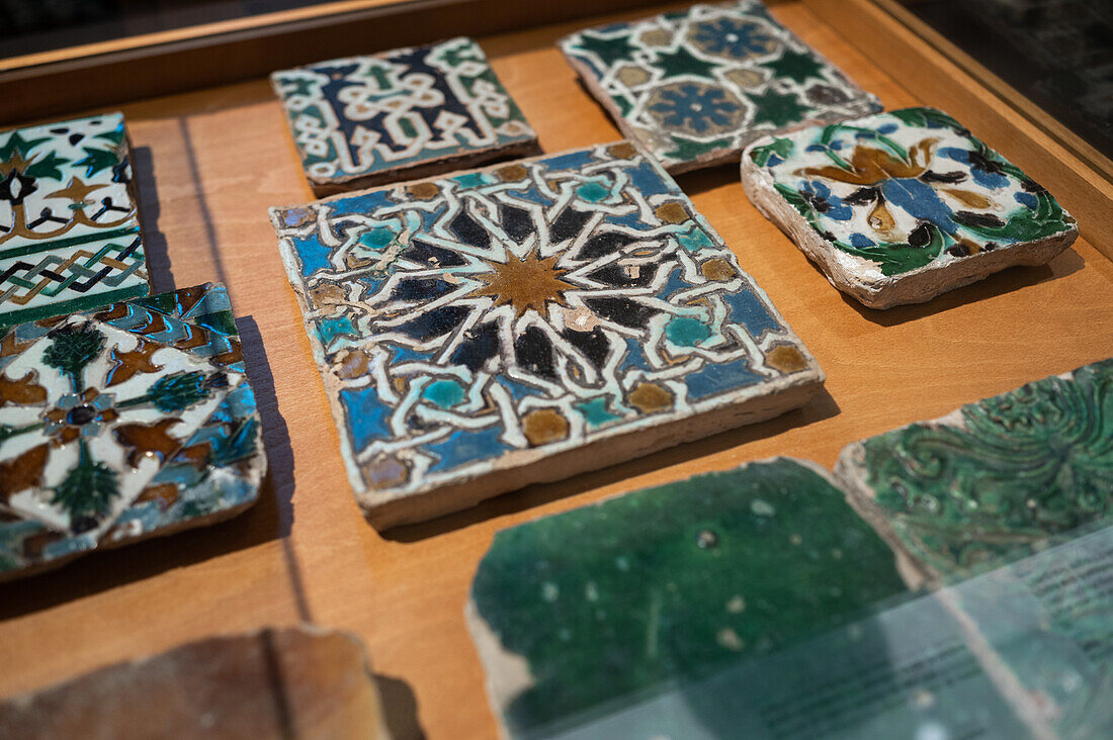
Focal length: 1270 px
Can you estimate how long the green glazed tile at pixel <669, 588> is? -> ~135 mm
